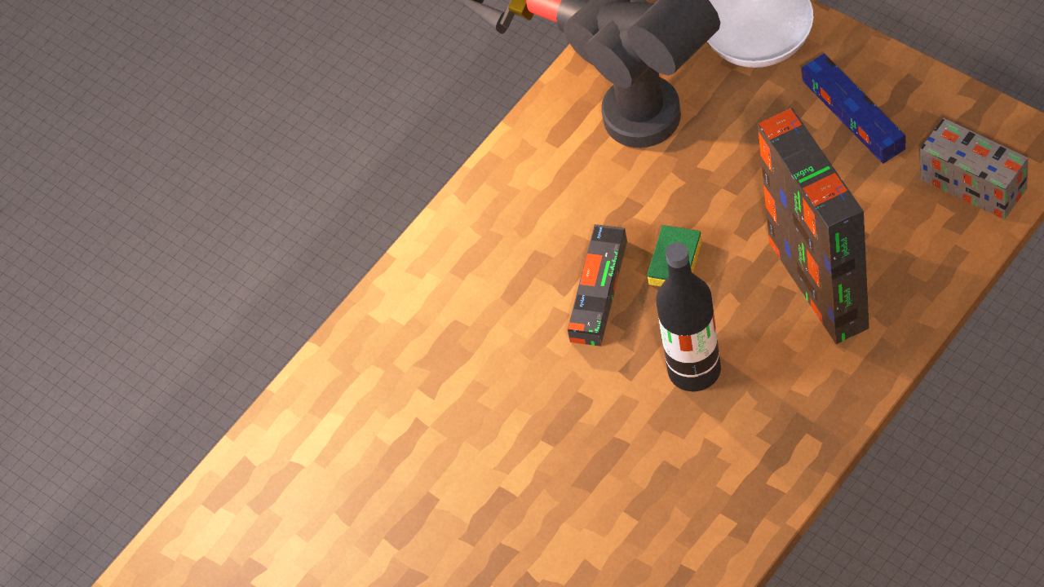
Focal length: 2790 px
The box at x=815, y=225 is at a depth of 3.76 metres.
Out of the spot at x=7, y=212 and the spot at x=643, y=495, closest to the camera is the spot at x=643, y=495.
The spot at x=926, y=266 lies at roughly 4.00 metres from the camera.
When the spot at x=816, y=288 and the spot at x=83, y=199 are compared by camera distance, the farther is the spot at x=83, y=199.
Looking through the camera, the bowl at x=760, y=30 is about 4.26 metres away.
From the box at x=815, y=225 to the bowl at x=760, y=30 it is 0.59 metres.
